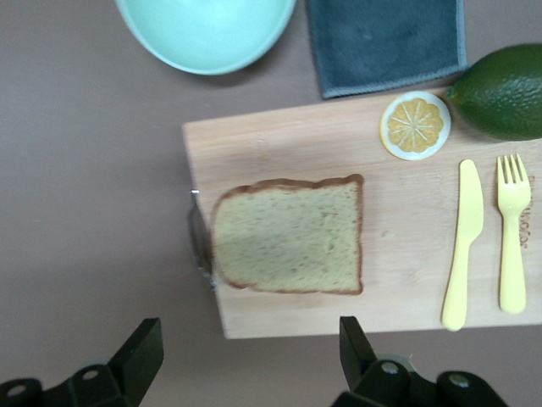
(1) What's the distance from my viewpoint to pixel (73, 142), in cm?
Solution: 32.9
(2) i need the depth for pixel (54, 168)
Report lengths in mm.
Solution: 339
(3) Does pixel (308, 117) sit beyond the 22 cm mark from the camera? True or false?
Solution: True
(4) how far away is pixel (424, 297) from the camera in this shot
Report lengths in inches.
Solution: 12.9
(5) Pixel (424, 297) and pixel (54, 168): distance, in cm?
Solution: 40.3
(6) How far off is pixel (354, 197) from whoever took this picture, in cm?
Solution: 29.2
